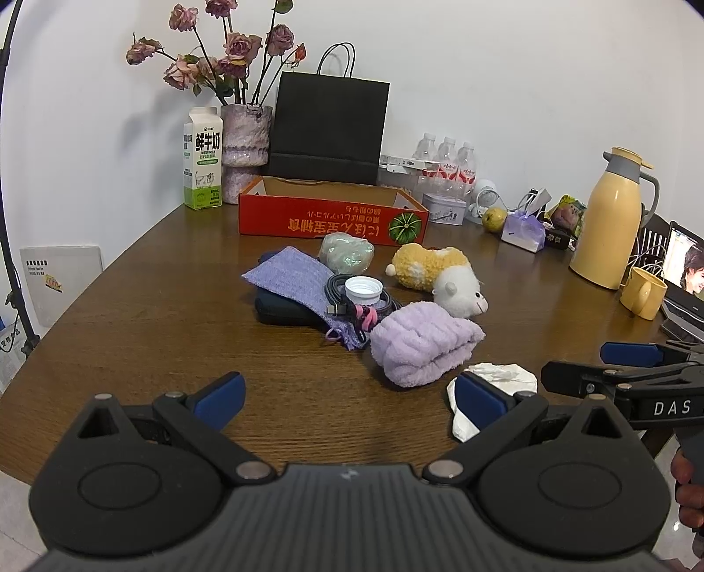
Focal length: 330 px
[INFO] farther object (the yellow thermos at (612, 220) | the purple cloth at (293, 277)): yellow thermos
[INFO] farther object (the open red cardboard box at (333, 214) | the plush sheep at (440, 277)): open red cardboard box
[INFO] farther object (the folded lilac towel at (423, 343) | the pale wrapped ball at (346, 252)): pale wrapped ball
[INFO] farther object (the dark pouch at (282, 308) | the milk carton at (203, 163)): milk carton
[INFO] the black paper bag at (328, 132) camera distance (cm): 69.0
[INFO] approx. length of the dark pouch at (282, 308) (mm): 66
